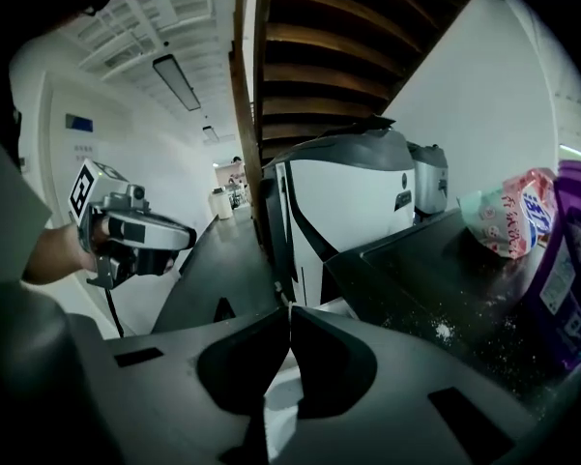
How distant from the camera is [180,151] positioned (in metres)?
2.266

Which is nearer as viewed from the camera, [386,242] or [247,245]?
[386,242]

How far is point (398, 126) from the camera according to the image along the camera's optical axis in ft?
3.357

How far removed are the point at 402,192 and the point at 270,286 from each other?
1264mm

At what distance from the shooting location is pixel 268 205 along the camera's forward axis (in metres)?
0.772

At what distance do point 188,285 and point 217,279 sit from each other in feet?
1.242

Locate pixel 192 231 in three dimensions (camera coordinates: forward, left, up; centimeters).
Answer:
(14.5, 10.9, 0.1)

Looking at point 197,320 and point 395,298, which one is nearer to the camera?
point 395,298

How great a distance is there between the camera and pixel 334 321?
0.075 metres

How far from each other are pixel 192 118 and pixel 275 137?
2742 millimetres

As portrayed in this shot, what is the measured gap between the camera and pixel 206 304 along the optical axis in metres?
1.174

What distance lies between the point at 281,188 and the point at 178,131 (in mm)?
3269

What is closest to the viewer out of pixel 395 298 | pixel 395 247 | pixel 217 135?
pixel 395 298

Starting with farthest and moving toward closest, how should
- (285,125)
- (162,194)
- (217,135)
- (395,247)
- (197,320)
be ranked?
(217,135) → (162,194) → (285,125) → (197,320) → (395,247)

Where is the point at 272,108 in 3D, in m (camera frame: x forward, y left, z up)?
(0.952, 0.145, 0.981)

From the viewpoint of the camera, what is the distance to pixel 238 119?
3.687ft

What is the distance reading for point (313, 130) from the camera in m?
1.306

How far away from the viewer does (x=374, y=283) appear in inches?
5.90

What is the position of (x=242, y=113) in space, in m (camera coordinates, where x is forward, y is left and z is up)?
(1.105, 0.448, 1.109)

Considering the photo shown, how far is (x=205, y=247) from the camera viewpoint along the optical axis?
8.019ft

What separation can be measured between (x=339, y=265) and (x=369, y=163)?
0.978 feet

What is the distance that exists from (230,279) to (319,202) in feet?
4.716

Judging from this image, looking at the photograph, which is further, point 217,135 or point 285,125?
point 217,135
